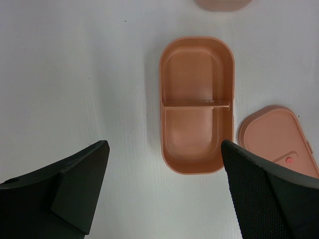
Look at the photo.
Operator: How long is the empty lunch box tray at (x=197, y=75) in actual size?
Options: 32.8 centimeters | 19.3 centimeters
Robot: 19.3 centimeters
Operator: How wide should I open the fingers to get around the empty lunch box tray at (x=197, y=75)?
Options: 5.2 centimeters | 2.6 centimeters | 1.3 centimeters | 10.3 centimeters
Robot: 10.3 centimeters
